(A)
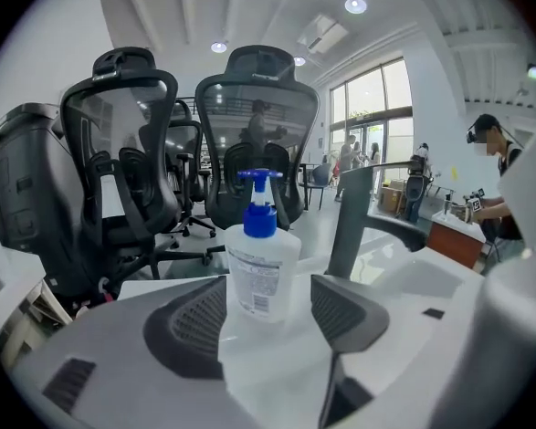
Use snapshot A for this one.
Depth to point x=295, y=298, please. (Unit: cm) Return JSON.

{"answer_cm": 17.7}

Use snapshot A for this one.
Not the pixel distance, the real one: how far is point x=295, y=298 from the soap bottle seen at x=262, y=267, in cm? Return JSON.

{"answer_cm": 10.9}

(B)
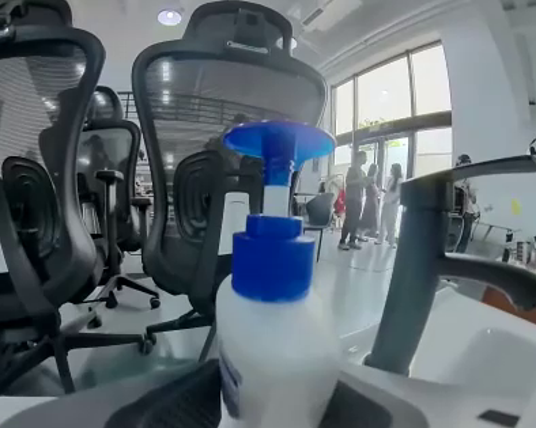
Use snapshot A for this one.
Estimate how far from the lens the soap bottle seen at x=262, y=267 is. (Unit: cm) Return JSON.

{"answer_cm": 11.0}

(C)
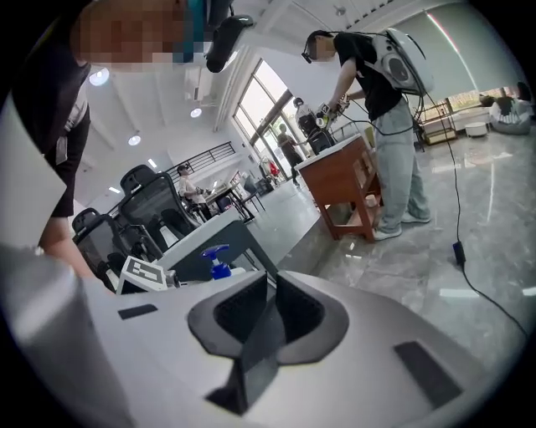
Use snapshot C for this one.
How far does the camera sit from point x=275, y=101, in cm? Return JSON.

{"answer_cm": 365.7}

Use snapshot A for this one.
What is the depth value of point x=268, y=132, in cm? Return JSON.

{"answer_cm": 52.5}

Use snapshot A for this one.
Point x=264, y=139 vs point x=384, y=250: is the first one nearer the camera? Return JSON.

{"answer": false}

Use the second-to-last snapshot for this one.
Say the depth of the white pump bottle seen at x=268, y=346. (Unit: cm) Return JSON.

{"answer_cm": 5.7}

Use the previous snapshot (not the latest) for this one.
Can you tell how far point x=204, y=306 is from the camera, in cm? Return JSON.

{"answer_cm": 46.9}

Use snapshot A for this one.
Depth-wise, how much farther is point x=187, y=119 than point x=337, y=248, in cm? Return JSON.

{"answer_cm": 56.3}

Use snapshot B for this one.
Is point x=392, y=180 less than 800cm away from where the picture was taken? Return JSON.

{"answer": true}

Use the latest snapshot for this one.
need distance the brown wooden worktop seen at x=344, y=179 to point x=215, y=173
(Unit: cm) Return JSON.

{"answer_cm": 614.0}

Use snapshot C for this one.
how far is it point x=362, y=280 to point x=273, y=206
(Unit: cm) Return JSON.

{"answer_cm": 207.2}

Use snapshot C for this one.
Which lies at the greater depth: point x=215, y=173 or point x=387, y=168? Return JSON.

{"answer": "point x=215, y=173"}

